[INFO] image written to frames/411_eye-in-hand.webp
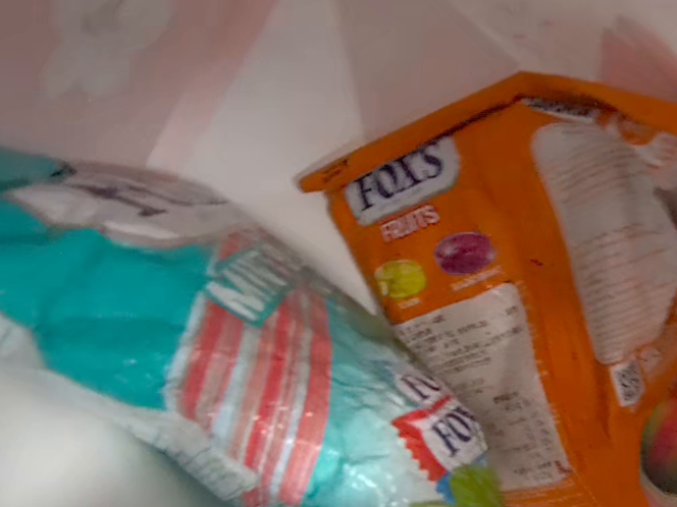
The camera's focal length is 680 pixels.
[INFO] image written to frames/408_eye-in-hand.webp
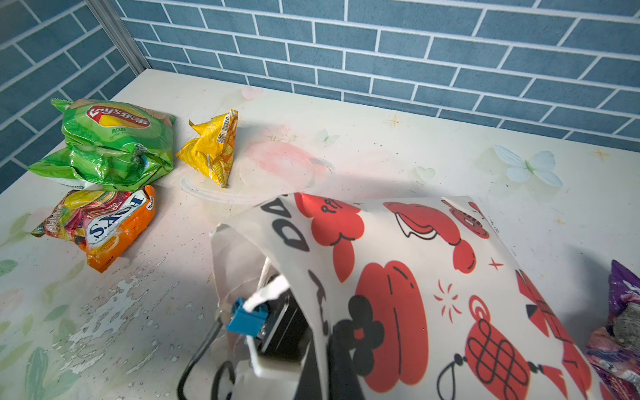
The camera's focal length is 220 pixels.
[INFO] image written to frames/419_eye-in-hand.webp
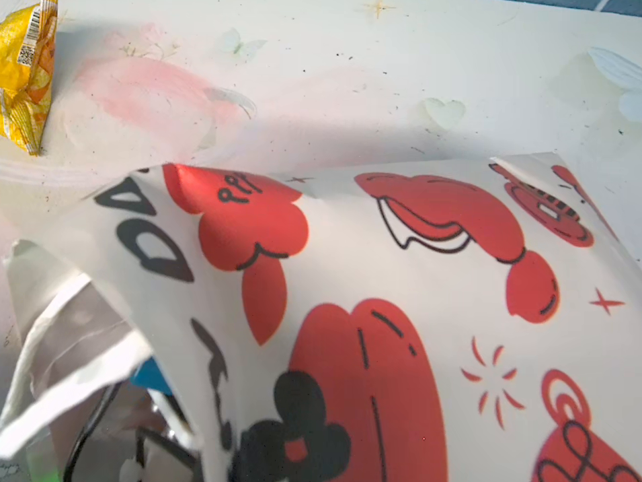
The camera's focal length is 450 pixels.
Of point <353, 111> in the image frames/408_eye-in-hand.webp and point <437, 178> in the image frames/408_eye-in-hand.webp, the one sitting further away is point <353, 111> in the image frames/408_eye-in-hand.webp.
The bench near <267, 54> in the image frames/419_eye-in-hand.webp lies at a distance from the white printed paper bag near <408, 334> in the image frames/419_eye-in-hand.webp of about 344 mm.
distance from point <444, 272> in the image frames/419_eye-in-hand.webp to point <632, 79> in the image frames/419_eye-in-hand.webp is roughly 393 mm
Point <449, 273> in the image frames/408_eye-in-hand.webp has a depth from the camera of 151 mm.
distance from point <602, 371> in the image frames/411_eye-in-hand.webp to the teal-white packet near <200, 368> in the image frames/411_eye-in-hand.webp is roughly 97 mm
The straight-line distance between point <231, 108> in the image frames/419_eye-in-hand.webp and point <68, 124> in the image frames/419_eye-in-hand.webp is 145 mm.
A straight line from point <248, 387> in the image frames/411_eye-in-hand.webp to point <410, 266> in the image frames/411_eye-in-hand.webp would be 61 mm long.
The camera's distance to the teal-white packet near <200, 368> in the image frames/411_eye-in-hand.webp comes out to 155 mm.
